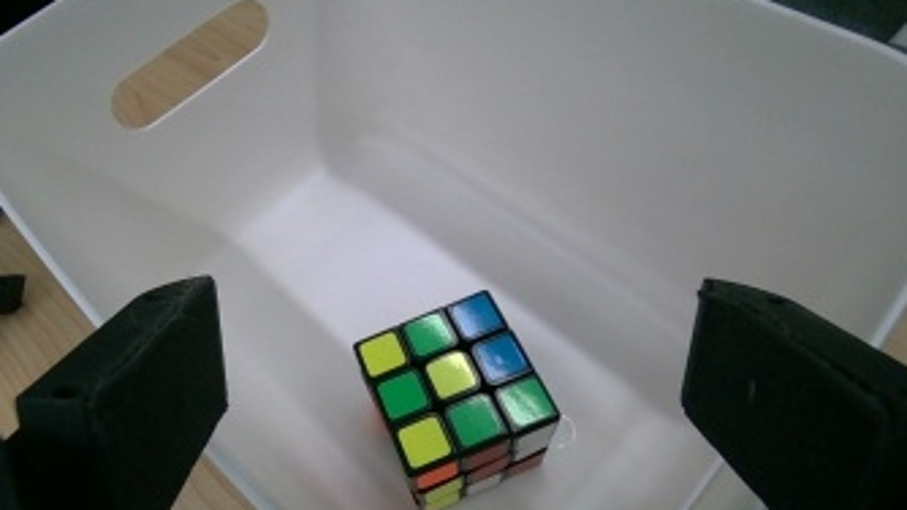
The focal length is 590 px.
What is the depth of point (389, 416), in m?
0.20
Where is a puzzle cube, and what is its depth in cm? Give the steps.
Position in the image: (460, 402)
Edge pixels: (387, 431), (532, 370)
Apparent span = √((532 - 387)² + (431 - 370)²) = 157 px
Physical span ≈ 5.5 cm
Depth = focal length · physical span / apparent span = 590 · 5.5 / 157 = 20.7 cm
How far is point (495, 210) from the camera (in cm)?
31.1
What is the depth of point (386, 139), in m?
0.34
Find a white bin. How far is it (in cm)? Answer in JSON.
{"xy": [701, 115], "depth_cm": 19.8}
